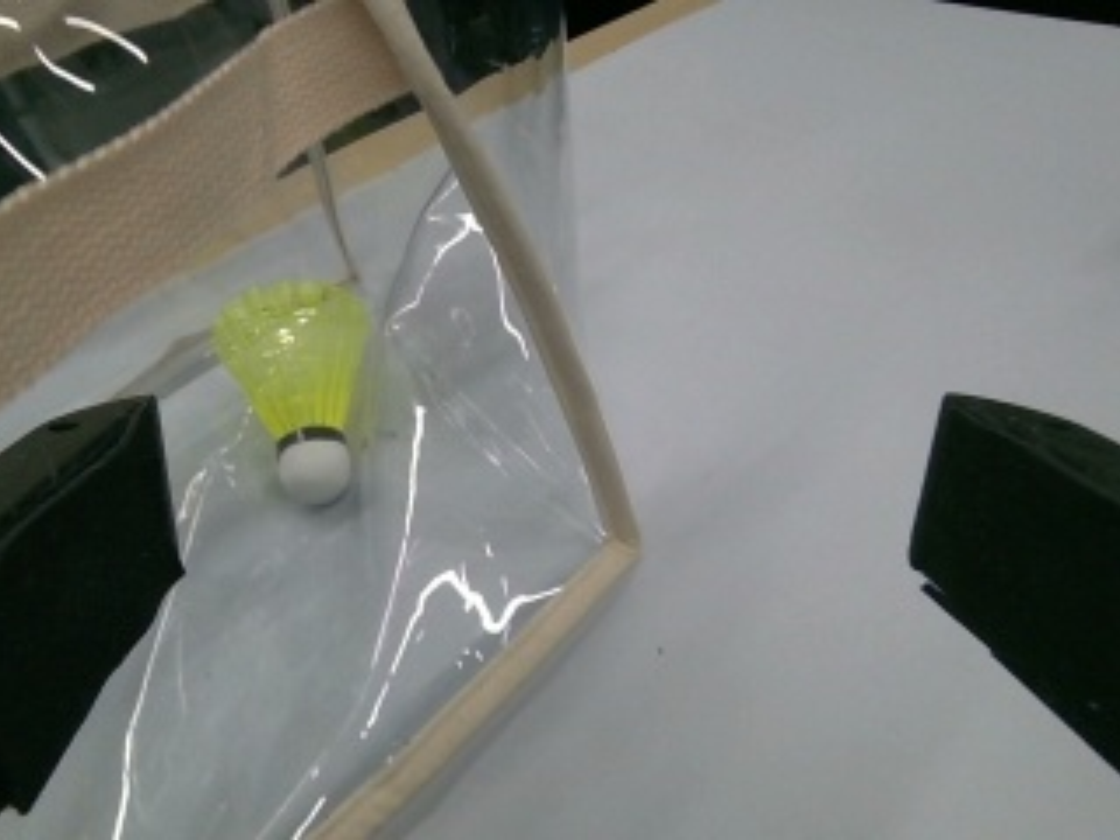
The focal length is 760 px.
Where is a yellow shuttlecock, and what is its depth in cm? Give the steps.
Location: (292, 330)
Endpoints: (292, 281), (292, 495)
Apparent span = 495 - 281 = 214 px
Real span ~ 8.6 cm
Distance = focal length * real span / apparent span = 760 * 8.6 / 214 = 30.5 cm
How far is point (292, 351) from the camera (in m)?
0.29
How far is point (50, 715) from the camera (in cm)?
6.8
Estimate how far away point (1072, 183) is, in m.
0.37
